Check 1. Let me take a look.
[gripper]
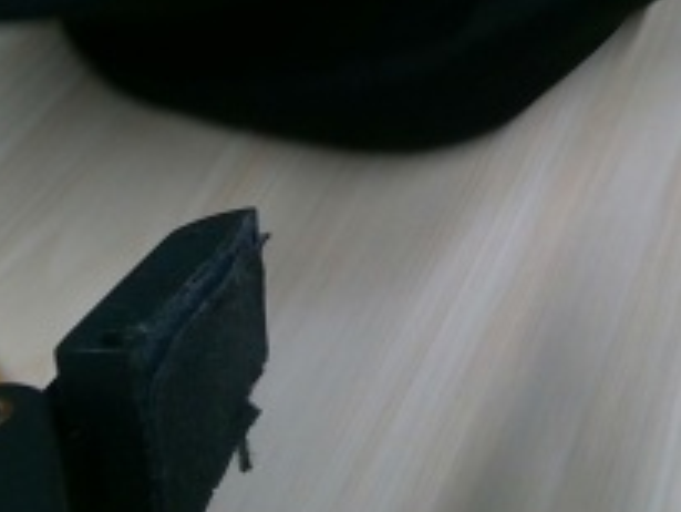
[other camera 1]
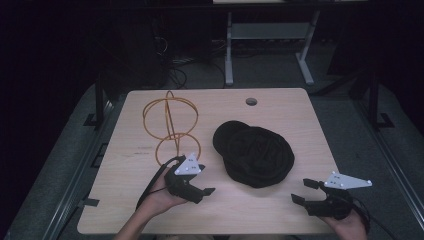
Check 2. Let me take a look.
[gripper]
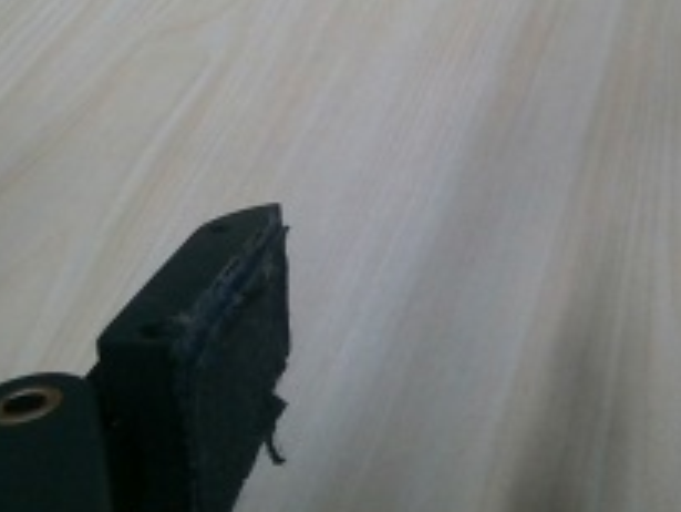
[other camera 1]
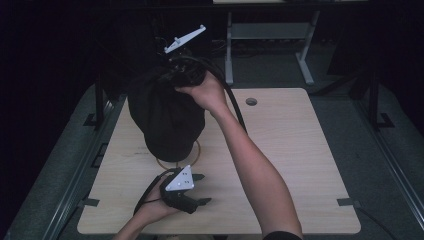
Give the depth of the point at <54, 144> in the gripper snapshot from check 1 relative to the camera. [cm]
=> 23.3 cm.
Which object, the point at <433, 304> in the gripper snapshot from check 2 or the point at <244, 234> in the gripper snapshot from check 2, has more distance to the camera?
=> The point at <433, 304> in the gripper snapshot from check 2.
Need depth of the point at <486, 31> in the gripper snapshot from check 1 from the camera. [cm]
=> 18.9 cm.
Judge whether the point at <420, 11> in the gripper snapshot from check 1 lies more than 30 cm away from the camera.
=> No.
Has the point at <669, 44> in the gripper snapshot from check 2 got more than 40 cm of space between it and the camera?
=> No.
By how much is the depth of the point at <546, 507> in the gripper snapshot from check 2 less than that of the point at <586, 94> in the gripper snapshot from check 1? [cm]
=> 6.4 cm.
